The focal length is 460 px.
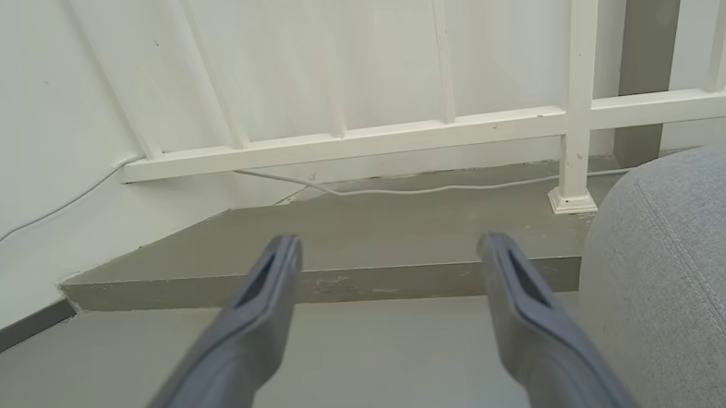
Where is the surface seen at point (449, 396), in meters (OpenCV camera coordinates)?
(0.116, 0.257, 0.594)

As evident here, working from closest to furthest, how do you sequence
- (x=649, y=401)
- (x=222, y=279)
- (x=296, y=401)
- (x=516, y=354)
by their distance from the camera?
(x=516, y=354), (x=649, y=401), (x=296, y=401), (x=222, y=279)

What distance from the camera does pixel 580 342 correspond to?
7.5 cm

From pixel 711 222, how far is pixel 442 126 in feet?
1.53

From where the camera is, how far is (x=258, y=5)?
0.89 metres

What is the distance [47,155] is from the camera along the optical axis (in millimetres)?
815

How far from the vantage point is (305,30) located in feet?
2.96

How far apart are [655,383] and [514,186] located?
0.62 m

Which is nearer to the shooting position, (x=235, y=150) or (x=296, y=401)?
(x=296, y=401)

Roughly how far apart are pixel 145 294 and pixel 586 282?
77.9 centimetres

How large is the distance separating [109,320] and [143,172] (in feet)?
0.99

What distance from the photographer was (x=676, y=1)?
751 millimetres

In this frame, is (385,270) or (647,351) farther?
(385,270)

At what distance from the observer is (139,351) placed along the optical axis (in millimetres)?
797

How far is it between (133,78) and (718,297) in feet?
3.02

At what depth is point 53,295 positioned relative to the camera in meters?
0.90

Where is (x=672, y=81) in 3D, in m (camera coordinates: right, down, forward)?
(0.580, -0.229, 0.821)

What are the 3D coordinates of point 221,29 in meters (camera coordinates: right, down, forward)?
(-0.278, -0.345, 0.898)

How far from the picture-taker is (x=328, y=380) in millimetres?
660

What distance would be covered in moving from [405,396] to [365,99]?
2.019 feet

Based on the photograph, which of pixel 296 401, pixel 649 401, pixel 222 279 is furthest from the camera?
pixel 222 279

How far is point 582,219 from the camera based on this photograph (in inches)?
29.43
